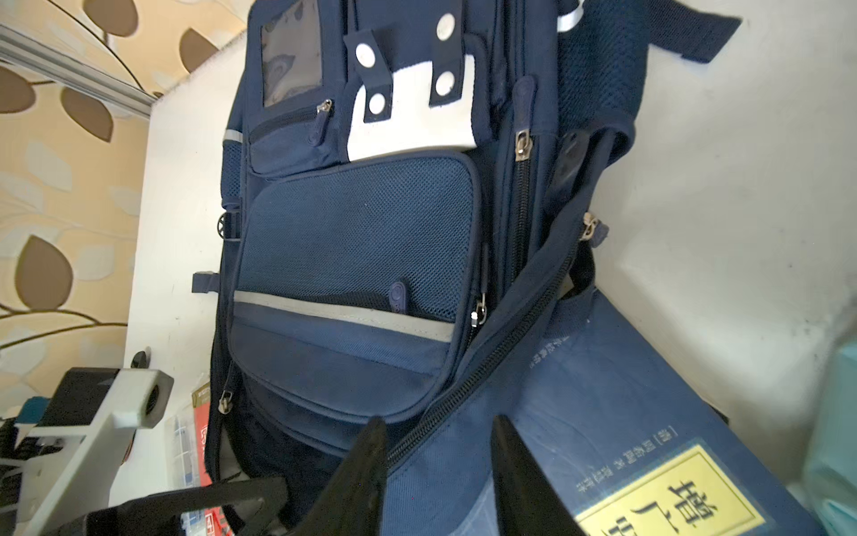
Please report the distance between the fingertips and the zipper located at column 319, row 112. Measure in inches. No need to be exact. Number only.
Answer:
10
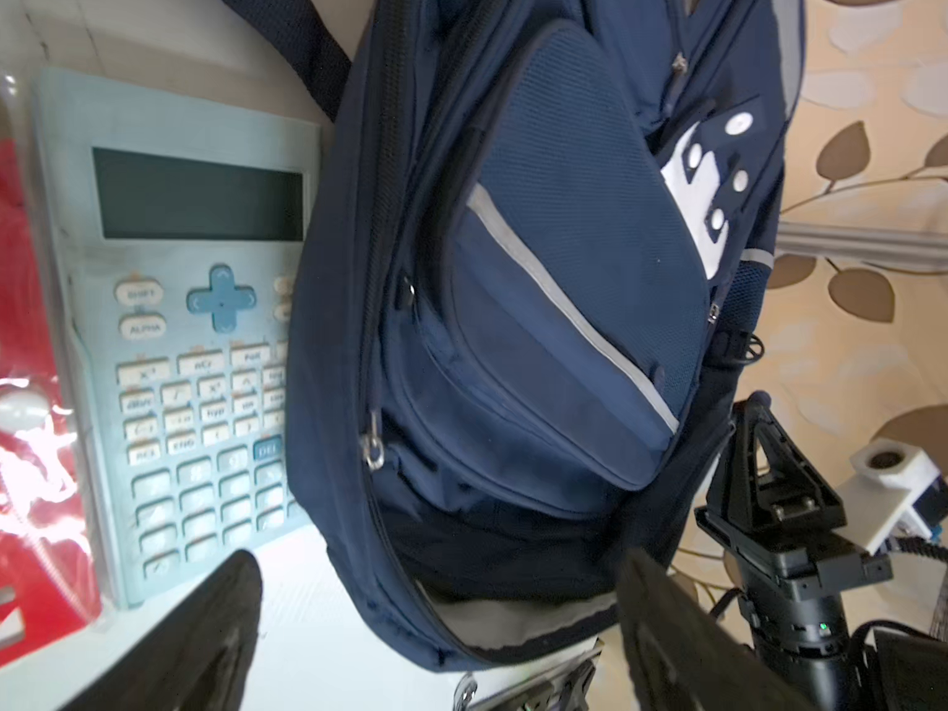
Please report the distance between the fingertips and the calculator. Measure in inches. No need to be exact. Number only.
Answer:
5
